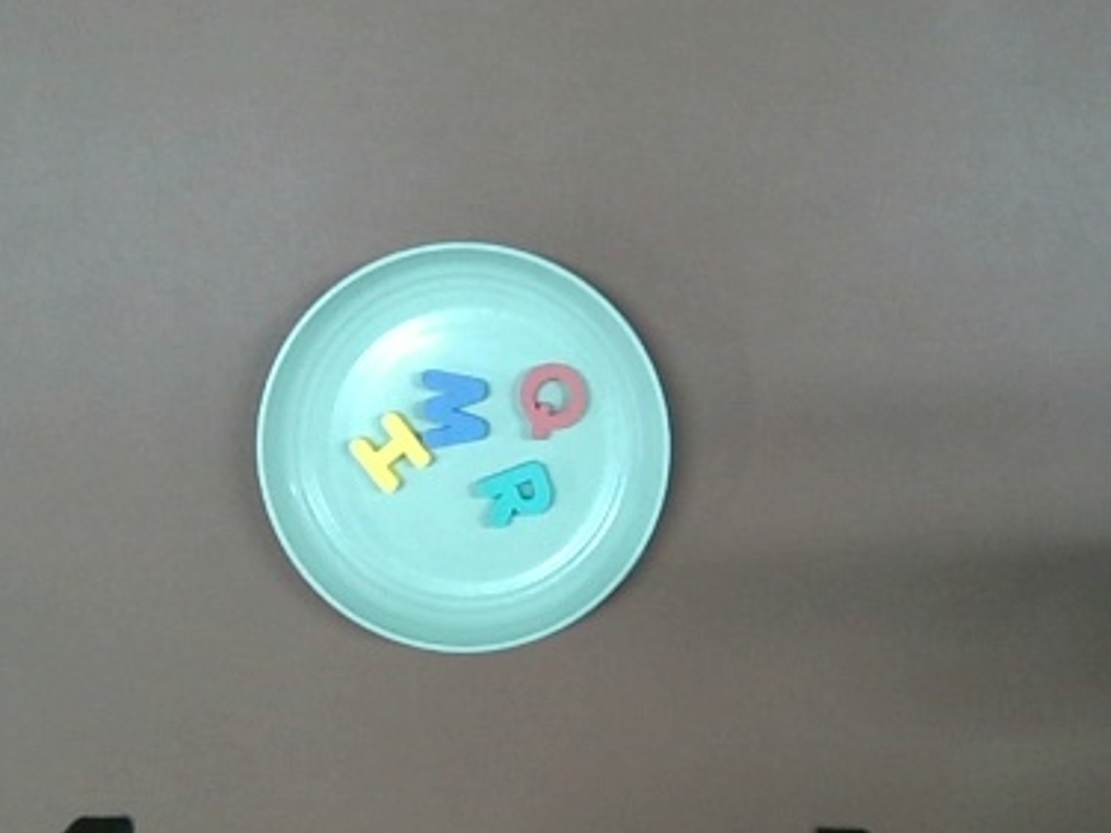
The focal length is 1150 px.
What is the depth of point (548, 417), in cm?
56.9
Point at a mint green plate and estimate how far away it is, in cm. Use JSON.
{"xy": [361, 559], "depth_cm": 57.6}
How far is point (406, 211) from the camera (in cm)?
56.4
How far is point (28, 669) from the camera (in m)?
0.590
